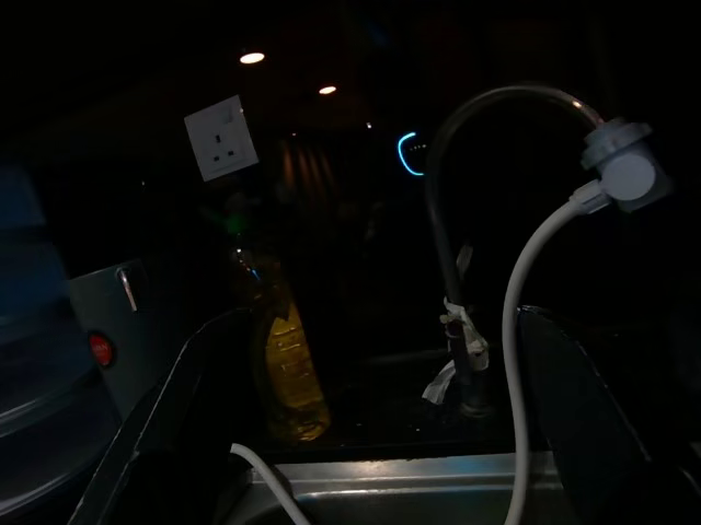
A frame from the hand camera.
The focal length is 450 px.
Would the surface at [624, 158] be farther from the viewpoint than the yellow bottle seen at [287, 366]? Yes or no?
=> No.
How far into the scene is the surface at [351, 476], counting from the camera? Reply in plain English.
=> Around 44.3 cm.
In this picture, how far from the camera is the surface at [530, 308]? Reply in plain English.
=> Somewhere near 9.8 cm.
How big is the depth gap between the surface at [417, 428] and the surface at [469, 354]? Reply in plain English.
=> About 6.6 cm further away.
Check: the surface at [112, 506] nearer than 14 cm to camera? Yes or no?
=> Yes.
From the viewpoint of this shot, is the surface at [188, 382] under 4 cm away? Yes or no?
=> No.
